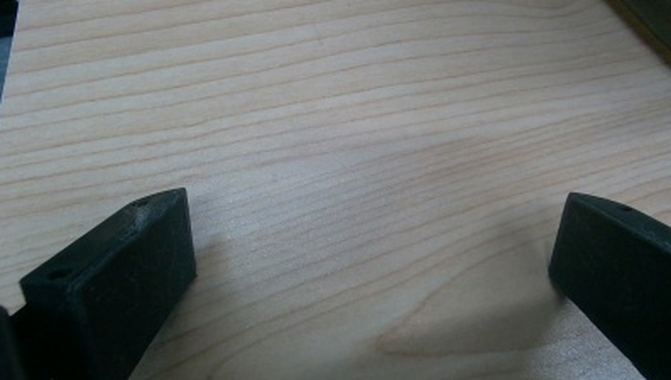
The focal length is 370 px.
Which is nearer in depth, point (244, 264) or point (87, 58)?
point (244, 264)
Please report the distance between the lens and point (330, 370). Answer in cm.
8 cm
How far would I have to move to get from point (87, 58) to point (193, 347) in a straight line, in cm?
11 cm
